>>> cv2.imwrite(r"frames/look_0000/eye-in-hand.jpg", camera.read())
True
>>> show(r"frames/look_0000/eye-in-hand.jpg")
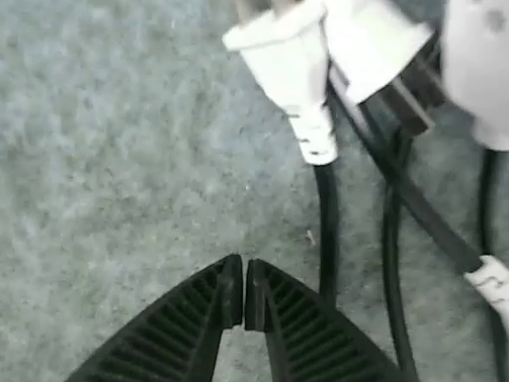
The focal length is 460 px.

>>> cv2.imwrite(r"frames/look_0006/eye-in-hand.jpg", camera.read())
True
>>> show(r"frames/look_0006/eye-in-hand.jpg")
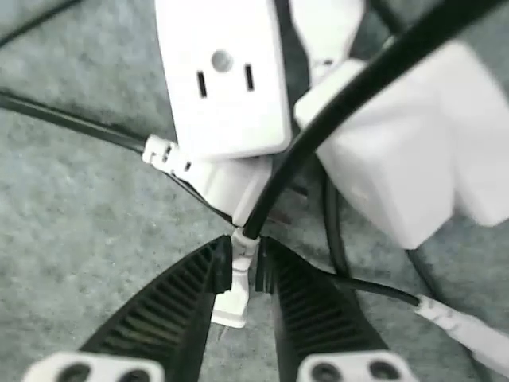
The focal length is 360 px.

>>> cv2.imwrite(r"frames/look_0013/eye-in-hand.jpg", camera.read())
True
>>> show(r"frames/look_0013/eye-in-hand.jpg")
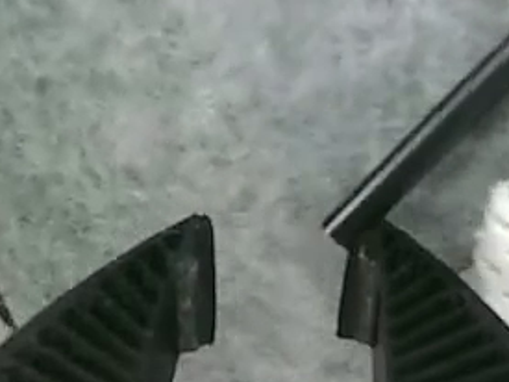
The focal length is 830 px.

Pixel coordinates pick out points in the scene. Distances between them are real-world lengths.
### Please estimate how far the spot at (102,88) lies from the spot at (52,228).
36 millimetres.

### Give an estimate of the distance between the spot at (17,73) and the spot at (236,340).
62 millimetres.

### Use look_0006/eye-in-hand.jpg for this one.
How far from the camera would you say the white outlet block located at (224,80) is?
93 millimetres.

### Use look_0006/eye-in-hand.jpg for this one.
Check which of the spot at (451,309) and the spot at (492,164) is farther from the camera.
The spot at (451,309).

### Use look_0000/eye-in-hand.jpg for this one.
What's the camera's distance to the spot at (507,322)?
125 millimetres.

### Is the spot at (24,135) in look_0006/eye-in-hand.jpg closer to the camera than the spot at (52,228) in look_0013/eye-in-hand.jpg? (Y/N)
Y.

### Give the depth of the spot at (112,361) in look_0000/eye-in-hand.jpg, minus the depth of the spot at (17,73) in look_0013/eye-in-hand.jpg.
-50 millimetres.

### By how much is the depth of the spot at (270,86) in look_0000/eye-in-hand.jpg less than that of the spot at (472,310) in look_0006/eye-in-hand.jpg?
38 millimetres.

